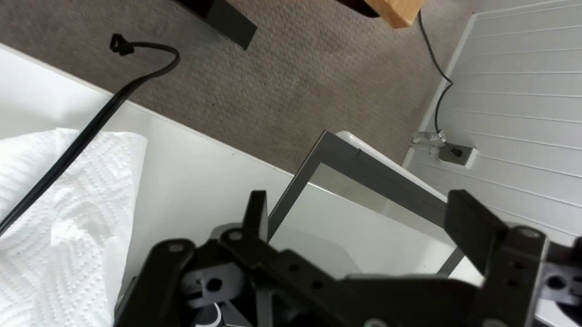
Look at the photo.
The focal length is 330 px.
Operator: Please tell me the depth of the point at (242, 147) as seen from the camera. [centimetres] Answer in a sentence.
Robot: The point at (242, 147) is at a depth of 110 centimetres.
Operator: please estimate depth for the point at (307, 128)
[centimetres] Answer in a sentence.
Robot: The point at (307, 128) sits 119 centimetres from the camera.
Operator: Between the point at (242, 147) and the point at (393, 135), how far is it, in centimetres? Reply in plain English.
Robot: Straight-line distance, the point at (393, 135) to the point at (242, 147): 65 centimetres.
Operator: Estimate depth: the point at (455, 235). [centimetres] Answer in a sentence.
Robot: Seen from the camera, the point at (455, 235) lies at a depth of 15 centimetres.
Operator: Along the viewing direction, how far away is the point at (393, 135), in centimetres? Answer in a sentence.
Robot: The camera is separated from the point at (393, 135) by 138 centimetres.
